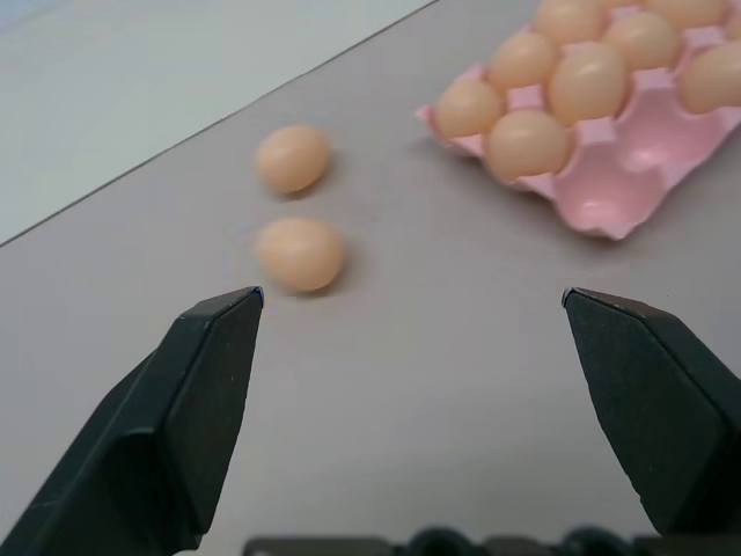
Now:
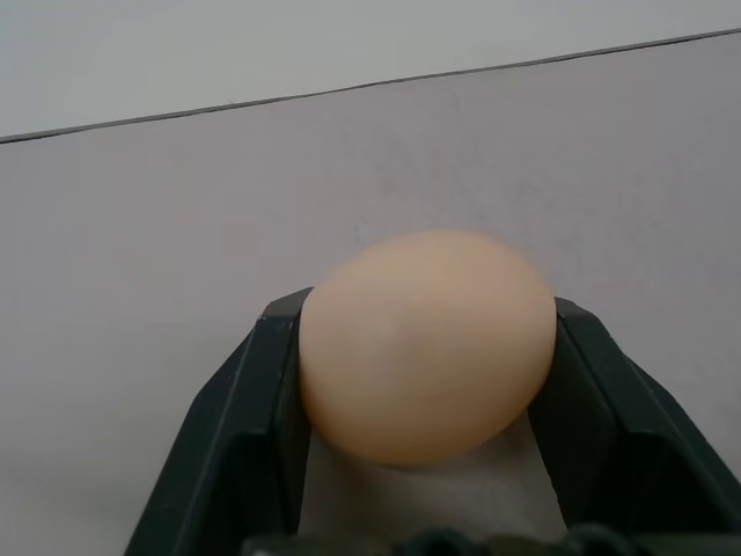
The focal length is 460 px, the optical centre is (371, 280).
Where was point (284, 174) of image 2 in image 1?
[237, 138]
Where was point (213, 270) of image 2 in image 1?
[226, 173]
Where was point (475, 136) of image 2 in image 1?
[302, 98]
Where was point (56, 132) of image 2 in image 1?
[145, 159]
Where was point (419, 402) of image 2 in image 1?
[287, 161]
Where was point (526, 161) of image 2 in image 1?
[323, 99]
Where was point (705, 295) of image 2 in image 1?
[386, 118]
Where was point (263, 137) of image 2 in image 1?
[224, 129]
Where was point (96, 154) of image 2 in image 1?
[165, 159]
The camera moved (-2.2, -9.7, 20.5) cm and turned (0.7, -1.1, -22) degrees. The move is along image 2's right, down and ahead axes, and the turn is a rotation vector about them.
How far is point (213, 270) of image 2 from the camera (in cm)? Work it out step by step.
Match in image 1: (226, 173)
Lens distortion: small
Without the rotation = (226, 173) rotated by (-0.7, 1.1, 22) degrees = (285, 135)
Disparity in y = 135 - 270 = -135 px
Pixels from centre = 135 - 280 = -145 px
Depth = (focal length * move down - pixels from centre * move ahead) / disparity = (460 * (-9.7) - (-145) * 20.5) / (-135) = (-4462 - (-2972.5)) / (-135) = -1489.5 / (-135) = 11.0 cm
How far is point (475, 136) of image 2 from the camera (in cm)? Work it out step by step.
Match in image 1: (302, 98)
Lens distortion: small
Without the rotation = (302, 98) rotated by (-0.7, 1.1, 22) degrees = (383, 94)
Disparity in x = 383 - 475 = -92 px
Pixels from centre = 383 - 371 = 12 px
Depth = (focal length * move right - pixels from centre * move ahead) / disparity = (460 * (-2.2) - 12 * 20.5) / (-92) = (-1012 - 246) / (-92) = -1258 / (-92) = 13.7 cm
